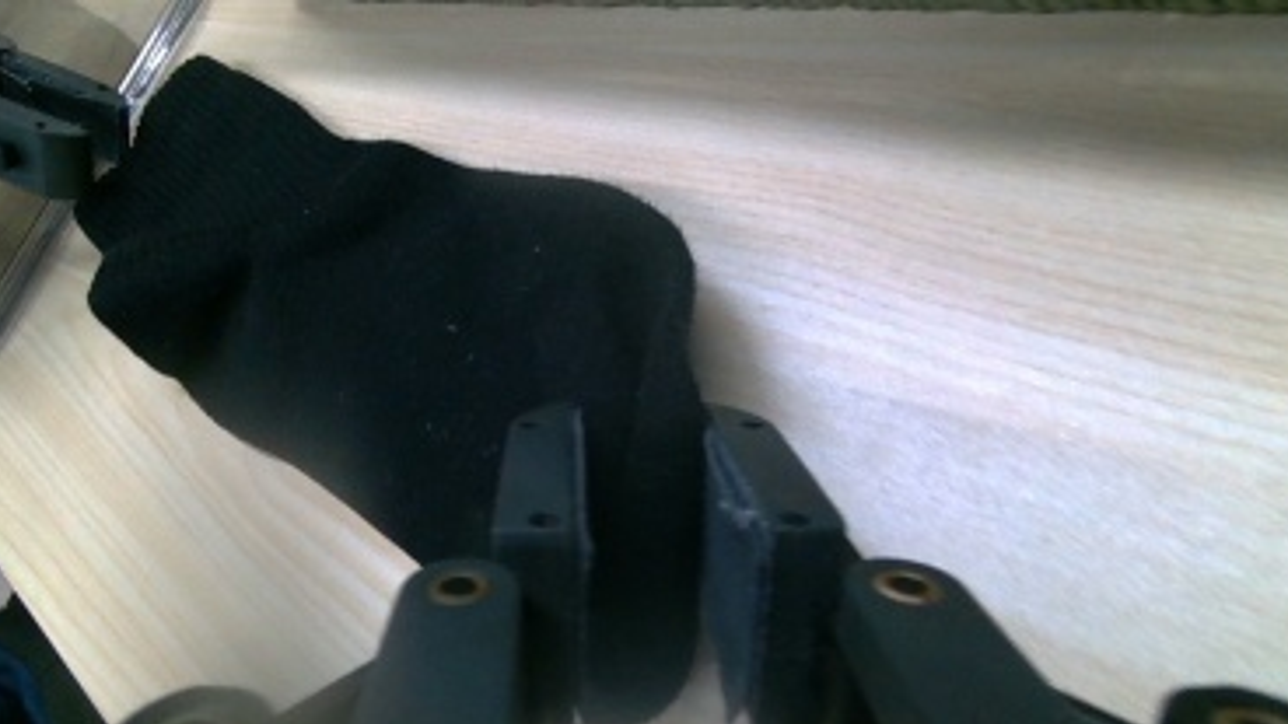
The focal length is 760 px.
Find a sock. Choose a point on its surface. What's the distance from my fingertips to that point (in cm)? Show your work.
Where the fingertips would meet: at (629, 461), depth ≈ 11.2 cm
Sock: at (383, 295), depth ≈ 16.8 cm
Ahead = object depth - fingertip depth = 16.8 - 11.2 = 5.6 cm
Right of the fingertips ≈ -5.0 cm
Down from the fingertips ≈ -3.3 cm
Straight-line distance = √(ahead² + right² + down²) = √(5.6² + (-5.0)² + (-3.3)²) = 8.2 cm
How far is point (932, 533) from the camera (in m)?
0.10
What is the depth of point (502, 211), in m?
0.16
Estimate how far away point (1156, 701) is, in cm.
8.7
